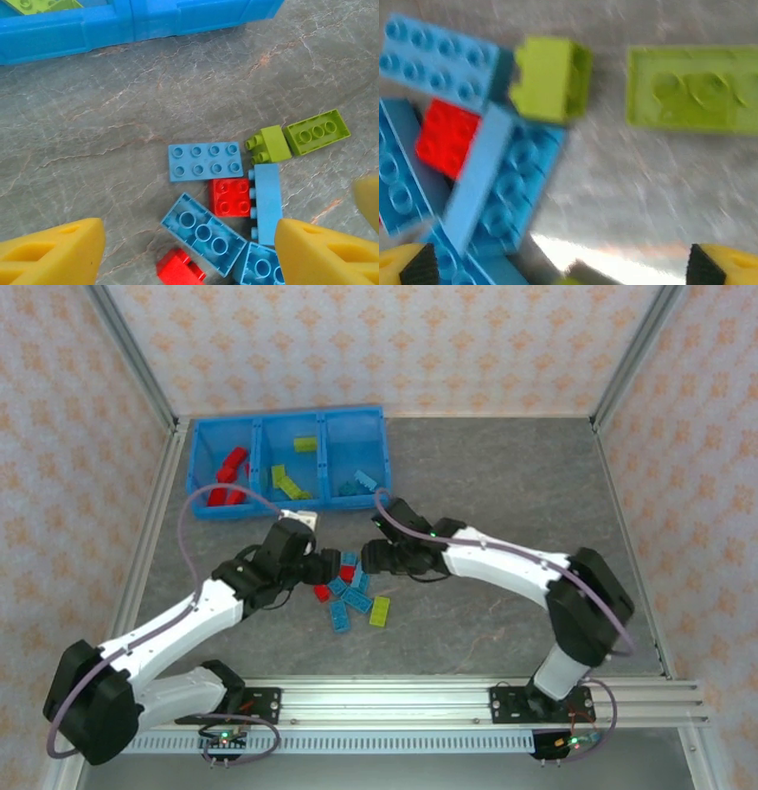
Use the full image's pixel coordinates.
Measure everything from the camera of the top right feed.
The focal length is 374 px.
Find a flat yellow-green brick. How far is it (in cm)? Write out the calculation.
Pixel: (716, 90)
Endpoints: (718, 47), (718, 132)
Size in pixels = 132 - 47 = 85 px
Actual size ≈ 3.3 cm
Depth = focal length * actual size / size in pixels = 374 * 3.3 / 85 = 14.5 cm
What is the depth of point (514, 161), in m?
0.160
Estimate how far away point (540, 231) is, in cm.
18.4
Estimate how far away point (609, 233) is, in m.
0.172
